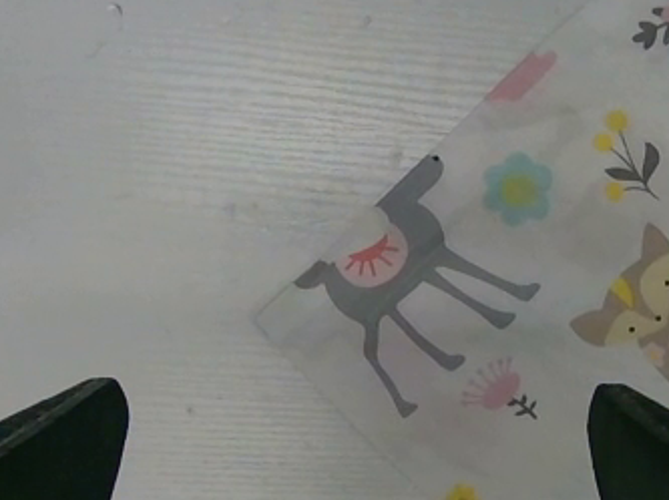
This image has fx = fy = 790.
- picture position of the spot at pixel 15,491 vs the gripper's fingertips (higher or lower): lower
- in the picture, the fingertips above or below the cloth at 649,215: below
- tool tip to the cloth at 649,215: 18.3 cm
